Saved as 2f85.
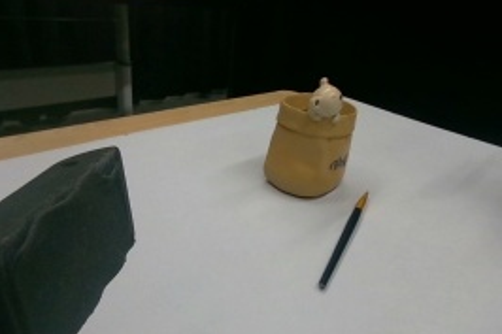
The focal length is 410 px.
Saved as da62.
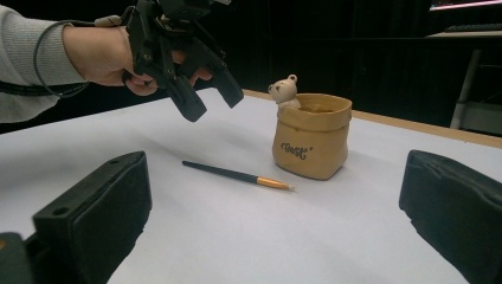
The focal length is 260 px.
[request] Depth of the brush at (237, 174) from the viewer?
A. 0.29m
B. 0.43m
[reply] A. 0.29m
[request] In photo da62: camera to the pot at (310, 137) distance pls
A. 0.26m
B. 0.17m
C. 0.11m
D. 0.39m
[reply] A. 0.26m
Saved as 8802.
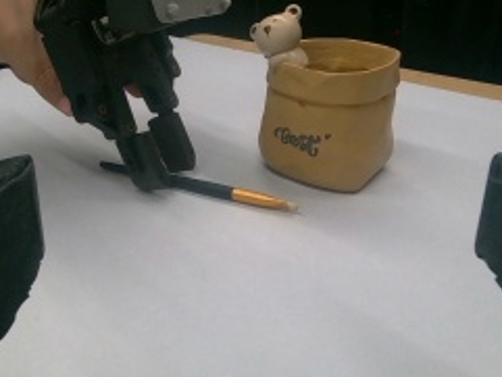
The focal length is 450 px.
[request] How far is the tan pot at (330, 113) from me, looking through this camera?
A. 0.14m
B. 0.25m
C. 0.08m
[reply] B. 0.25m
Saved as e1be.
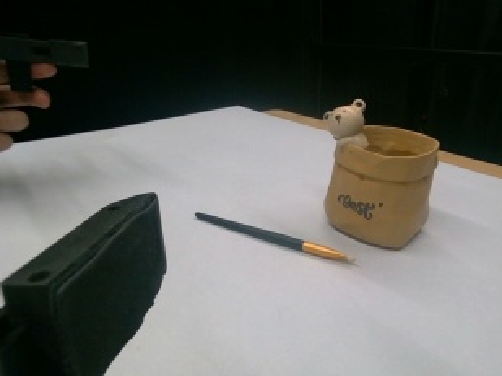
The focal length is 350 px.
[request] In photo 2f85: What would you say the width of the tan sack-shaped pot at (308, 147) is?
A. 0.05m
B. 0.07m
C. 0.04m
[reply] B. 0.07m
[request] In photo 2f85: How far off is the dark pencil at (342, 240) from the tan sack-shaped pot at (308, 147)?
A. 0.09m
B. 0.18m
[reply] A. 0.09m
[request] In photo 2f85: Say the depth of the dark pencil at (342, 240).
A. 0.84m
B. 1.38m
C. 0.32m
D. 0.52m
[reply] C. 0.32m
